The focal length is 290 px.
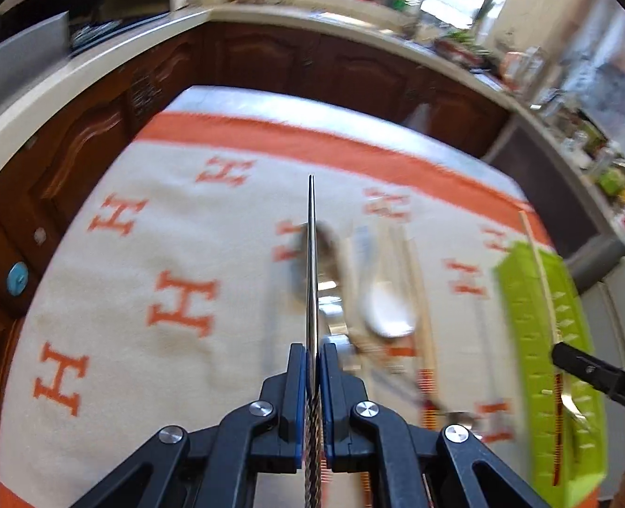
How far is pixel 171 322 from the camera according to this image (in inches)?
6.95

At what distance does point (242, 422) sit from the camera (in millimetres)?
67

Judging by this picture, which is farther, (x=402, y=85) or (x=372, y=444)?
(x=402, y=85)

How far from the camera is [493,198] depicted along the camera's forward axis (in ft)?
1.344

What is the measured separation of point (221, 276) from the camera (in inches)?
8.18

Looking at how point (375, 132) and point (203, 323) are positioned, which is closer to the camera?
point (203, 323)

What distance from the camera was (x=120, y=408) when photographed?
13.2 centimetres

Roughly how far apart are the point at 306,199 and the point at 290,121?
164 mm

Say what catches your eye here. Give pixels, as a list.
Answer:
- metal chopstick [312, 263]

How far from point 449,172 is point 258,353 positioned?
39.2 centimetres

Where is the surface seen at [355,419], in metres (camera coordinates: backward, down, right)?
(-0.071, 0.046, 0.013)

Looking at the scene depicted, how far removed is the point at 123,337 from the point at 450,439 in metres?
0.195

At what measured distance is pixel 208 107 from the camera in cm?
36.2

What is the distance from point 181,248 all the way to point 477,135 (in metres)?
1.139

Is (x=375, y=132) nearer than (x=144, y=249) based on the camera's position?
No

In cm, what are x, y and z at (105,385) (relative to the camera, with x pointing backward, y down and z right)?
(-13.7, 8.2, -13.5)

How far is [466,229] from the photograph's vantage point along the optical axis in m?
0.326

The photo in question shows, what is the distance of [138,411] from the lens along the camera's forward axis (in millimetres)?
135
